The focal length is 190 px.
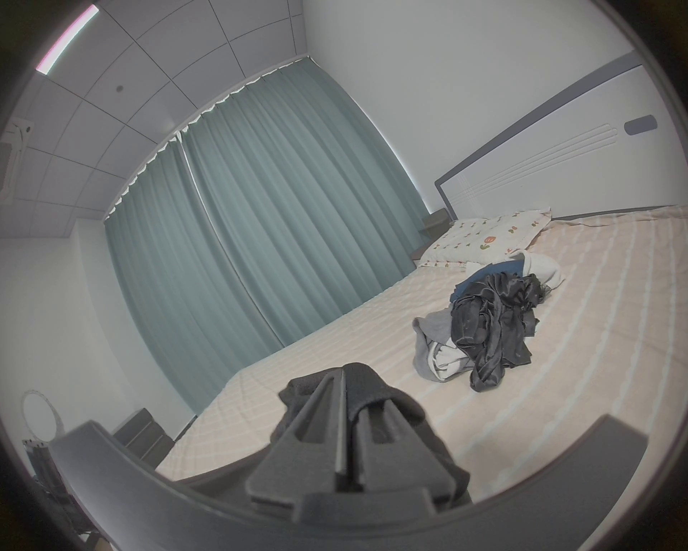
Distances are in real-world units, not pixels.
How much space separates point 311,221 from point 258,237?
465 mm

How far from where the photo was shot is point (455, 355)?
0.314 meters

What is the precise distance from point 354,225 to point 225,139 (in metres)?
1.507

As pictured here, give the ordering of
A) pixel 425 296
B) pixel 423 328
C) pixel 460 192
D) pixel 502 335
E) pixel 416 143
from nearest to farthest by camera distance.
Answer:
pixel 502 335, pixel 423 328, pixel 425 296, pixel 460 192, pixel 416 143

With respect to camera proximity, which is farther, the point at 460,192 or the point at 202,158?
the point at 202,158

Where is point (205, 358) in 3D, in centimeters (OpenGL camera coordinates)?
(-138.4, -82.9, -150.4)

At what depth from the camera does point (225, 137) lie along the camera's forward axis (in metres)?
1.327

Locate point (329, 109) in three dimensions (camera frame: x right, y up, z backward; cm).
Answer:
(-13.3, 153.9, -136.8)

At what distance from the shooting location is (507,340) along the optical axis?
277 millimetres

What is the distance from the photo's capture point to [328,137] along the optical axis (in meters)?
1.400

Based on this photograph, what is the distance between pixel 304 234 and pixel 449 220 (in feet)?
3.695

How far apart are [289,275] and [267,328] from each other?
1.672 feet

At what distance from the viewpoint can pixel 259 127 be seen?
1.343 metres

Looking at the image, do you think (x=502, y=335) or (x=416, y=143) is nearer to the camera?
(x=502, y=335)

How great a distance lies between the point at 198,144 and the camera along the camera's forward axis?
1.309 meters

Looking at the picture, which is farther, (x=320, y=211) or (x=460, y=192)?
(x=320, y=211)

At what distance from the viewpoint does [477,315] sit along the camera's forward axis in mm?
321

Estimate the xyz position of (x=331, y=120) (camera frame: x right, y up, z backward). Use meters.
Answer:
(-0.107, 1.401, -1.383)

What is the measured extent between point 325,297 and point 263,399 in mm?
949

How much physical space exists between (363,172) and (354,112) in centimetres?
64.0

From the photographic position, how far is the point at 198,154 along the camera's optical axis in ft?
4.333

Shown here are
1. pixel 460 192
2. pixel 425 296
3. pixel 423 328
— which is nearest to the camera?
pixel 423 328

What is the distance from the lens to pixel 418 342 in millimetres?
420
